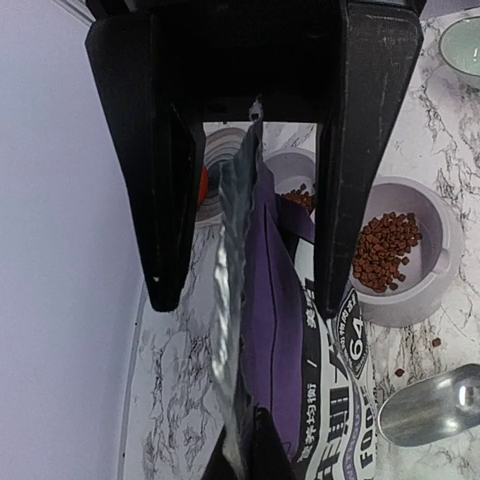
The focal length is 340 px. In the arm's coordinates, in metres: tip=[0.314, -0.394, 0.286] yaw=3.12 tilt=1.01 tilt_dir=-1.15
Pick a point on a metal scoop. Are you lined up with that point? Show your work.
Metal scoop: at (447, 404)
Spot straight below the gripper: (315, 412)
Offset right in the picture ≈ 0.043 m
Offset up in the picture ≈ -0.018 m (measured parallel to the ground, though from here the point appears above the landing spot)
Picture right, in the arm's axes = (cos(yaw), sin(yaw)) = (cos(3.12), sin(3.12)) = (-1.000, 0.022)
Picture up, in the arm's axes = (-sin(yaw), cos(yaw)) = (-0.022, -1.000)
Move = offset right · picture right + offset up · picture up = 0.043 · (-1.000, 0.022) + (-0.018) · (-0.022, -1.000) = (-0.043, 0.019) m
Target = tip + move = (0.314, -0.394) + (-0.043, 0.019) = (0.271, -0.375) m
Distance to move = √((-0.043)² + 0.019²) = 0.047 m
Lined up (within 0.02 m)? 0.047 ≥ 0.02, so no
